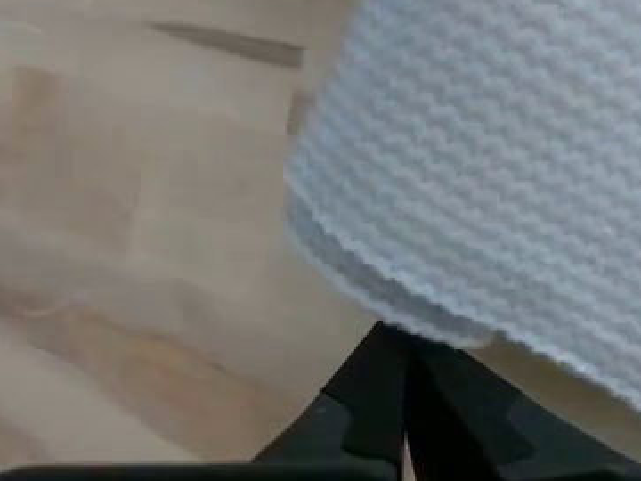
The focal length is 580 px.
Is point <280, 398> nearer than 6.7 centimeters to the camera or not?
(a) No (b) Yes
(a) No
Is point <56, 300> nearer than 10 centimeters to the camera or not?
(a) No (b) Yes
(a) No
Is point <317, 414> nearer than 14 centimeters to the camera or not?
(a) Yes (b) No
(a) Yes
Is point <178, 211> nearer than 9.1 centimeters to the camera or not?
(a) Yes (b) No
(b) No
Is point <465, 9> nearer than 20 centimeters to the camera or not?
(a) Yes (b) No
(a) Yes
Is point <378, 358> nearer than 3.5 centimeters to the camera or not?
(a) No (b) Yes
(a) No
